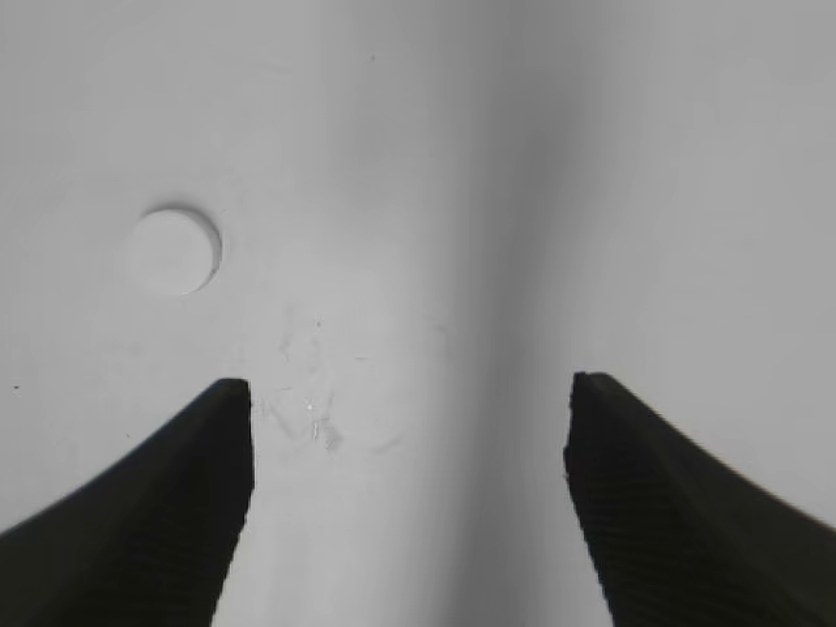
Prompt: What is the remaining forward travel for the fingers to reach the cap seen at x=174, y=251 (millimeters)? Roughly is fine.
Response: 181 mm

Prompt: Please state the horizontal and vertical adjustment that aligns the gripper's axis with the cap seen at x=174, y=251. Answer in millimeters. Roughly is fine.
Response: 108 mm left; 33 mm down

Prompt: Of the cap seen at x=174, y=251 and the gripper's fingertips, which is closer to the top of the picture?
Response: the cap seen at x=174, y=251

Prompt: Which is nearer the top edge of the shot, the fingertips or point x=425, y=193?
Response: point x=425, y=193

